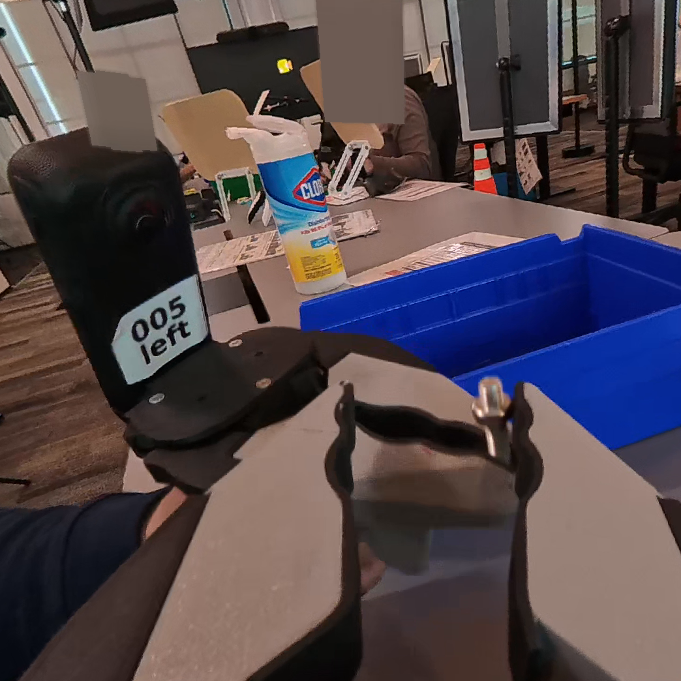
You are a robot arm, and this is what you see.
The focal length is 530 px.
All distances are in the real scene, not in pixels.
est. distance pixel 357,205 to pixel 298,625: 153.4 cm.
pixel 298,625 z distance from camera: 6.7 cm.
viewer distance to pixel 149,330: 21.0 cm.
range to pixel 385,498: 14.1 cm.
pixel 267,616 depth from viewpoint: 6.9 cm.
